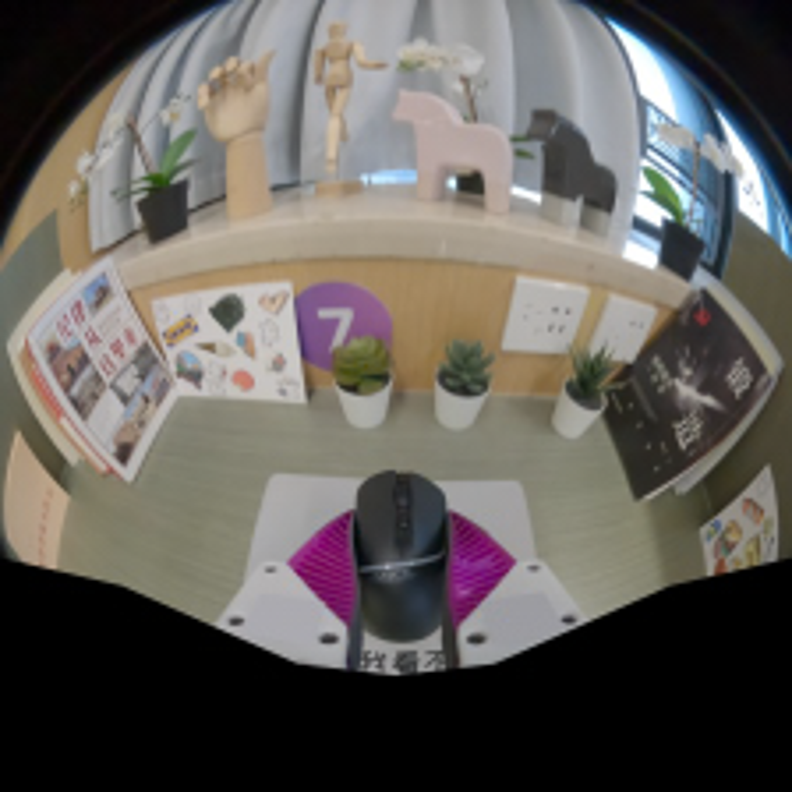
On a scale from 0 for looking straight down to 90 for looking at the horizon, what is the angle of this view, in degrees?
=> 44
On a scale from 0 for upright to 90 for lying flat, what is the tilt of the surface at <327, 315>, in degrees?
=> 2
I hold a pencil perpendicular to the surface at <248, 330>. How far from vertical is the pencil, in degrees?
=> 80
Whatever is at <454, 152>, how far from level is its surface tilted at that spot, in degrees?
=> 88
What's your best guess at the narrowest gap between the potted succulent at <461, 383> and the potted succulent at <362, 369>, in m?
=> 0.045
